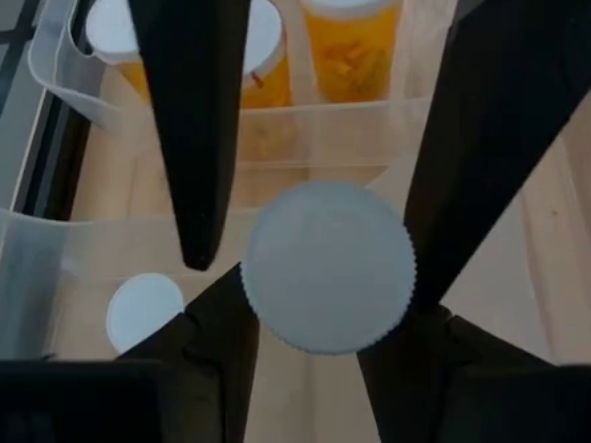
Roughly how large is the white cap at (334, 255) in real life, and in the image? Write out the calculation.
Actual span ≈ 2.6 cm
Opposite edges: (302, 348), (358, 187)
Apparent span = sqrt((358 - 302)^2 + (348 - 187)^2) = 170 px
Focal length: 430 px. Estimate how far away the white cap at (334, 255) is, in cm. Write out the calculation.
Depth = focal length * actual span / apparent span = 430 * 2.6 / 170 = 6.6 cm
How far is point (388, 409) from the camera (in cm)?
8.0
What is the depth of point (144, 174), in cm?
23.0
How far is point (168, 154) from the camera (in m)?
0.065
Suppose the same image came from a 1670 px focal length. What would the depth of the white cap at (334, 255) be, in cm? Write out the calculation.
Depth = focal length * actual span / apparent span = 1670 * 2.6 / 170 = 25.5 cm
